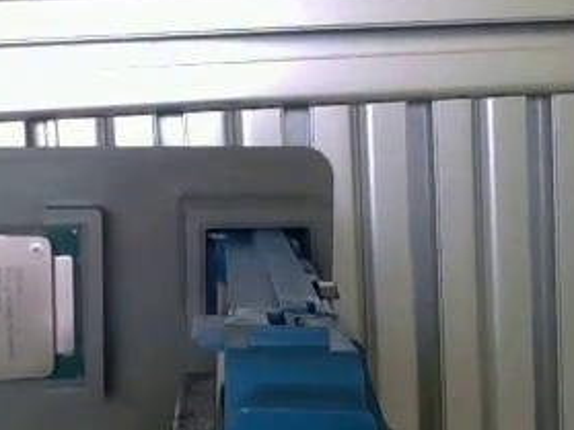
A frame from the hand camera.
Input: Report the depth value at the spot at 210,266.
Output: The camera is 23.0cm from the spot at 210,266.
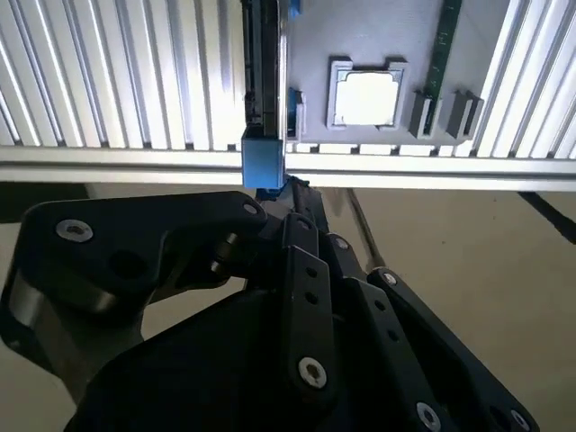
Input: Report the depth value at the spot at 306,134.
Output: The camera is 33.7cm from the spot at 306,134.
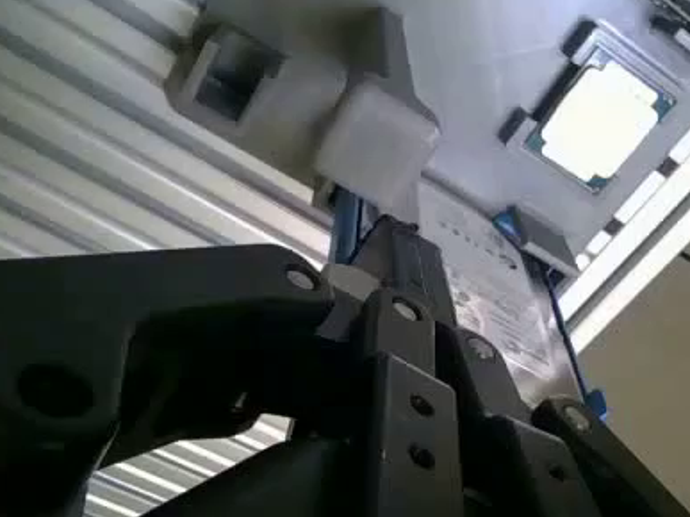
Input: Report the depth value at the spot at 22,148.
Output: The camera is 36.4cm from the spot at 22,148.
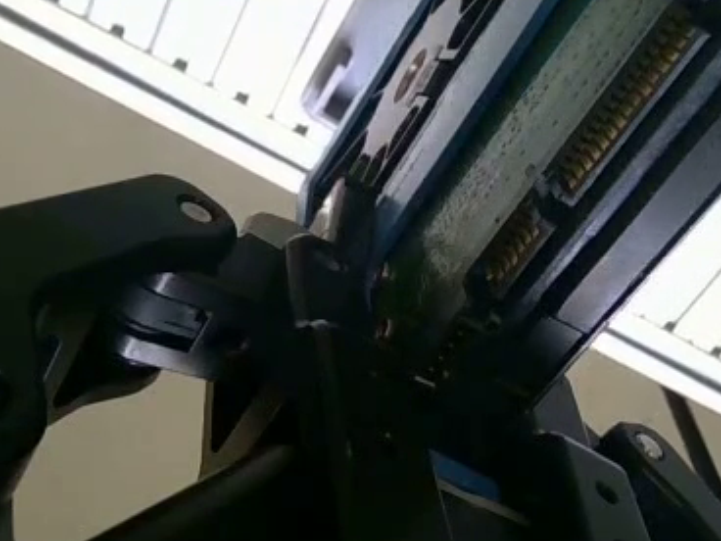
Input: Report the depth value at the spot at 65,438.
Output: The camera is 172.2cm from the spot at 65,438.
